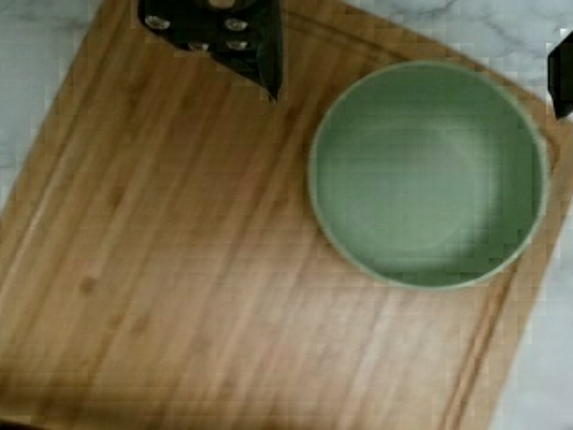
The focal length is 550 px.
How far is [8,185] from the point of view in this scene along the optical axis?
34.5cm

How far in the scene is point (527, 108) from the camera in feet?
1.044

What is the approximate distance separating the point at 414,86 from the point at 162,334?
194mm

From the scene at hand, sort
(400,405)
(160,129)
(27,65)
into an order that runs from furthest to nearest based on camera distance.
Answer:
1. (27,65)
2. (160,129)
3. (400,405)

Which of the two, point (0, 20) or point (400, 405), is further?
point (0, 20)

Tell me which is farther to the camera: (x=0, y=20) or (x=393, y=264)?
(x=0, y=20)

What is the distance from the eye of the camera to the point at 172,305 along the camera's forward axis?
317mm

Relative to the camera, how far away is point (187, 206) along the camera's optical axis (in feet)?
1.056

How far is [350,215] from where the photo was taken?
31.0 centimetres

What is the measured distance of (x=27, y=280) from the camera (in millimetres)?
322

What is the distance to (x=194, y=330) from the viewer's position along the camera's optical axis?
0.315 m

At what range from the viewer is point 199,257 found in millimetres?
319

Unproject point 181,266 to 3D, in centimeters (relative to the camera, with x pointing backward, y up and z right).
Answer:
(-31.9, -2.9, -6.0)

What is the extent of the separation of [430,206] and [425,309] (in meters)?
0.058

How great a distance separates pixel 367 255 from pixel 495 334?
0.083 m

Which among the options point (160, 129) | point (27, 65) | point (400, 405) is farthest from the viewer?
point (27, 65)

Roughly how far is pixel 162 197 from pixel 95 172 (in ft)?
0.136

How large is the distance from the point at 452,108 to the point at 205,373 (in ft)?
0.654

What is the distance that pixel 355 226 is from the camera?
309 mm

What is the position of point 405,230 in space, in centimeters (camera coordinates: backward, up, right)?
(-30.9, -0.9, 6.7)

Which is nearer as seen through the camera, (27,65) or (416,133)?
(416,133)

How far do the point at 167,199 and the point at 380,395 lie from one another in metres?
0.163

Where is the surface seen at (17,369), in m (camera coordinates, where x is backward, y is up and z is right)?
(-0.318, -0.087, -0.151)
